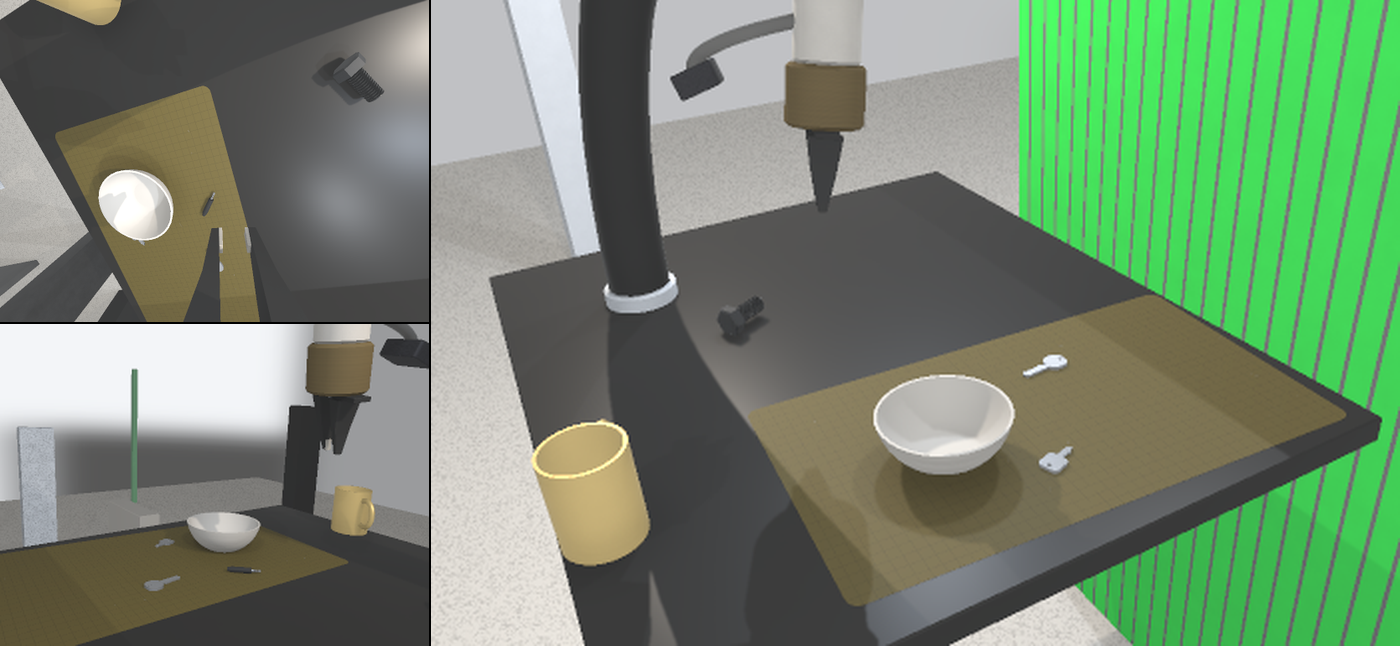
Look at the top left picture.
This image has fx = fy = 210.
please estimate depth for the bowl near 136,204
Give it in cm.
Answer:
38.1
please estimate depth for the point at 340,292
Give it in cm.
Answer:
37.1
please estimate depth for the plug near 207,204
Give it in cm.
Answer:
35.0
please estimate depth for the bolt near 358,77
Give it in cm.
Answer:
24.3
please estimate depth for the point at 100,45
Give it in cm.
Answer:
30.5
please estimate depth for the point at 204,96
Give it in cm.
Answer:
30.3
